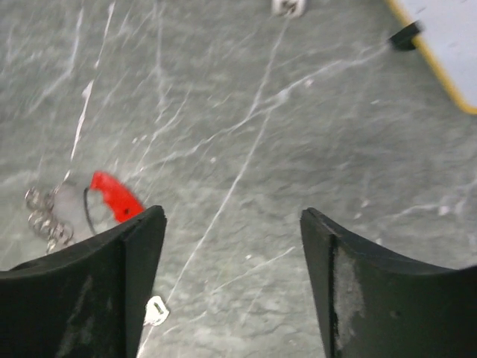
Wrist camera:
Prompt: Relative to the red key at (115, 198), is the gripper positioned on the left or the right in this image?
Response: Right.

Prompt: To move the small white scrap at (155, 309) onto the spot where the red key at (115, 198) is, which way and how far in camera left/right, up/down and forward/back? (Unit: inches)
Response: Left: 2.0 inches, up: 4.2 inches, forward: 1.2 inches.

